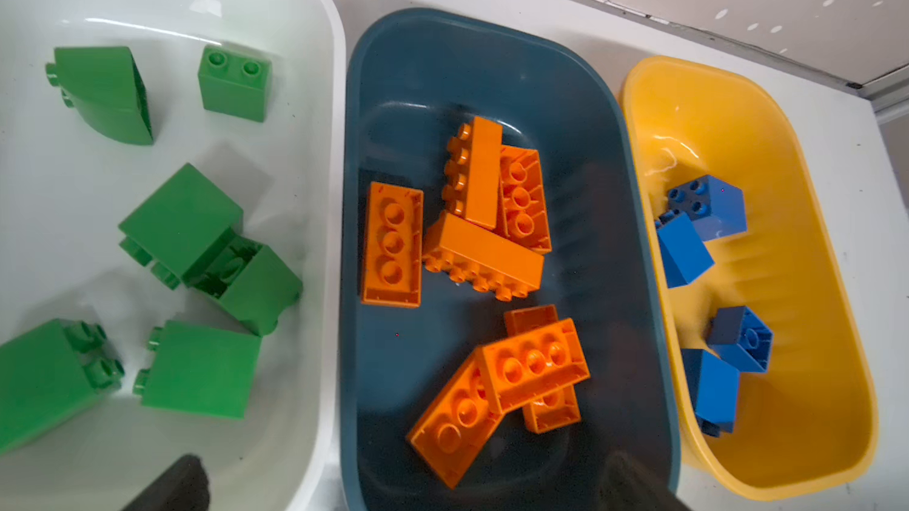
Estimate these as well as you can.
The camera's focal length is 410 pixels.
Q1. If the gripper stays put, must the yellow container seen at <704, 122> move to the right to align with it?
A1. Nope.

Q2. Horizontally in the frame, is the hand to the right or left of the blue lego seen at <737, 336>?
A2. left

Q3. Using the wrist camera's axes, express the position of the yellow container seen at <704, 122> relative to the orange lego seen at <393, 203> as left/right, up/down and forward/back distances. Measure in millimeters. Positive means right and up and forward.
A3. [+244, +67, +90]

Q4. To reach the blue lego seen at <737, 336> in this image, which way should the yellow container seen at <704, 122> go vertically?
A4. down

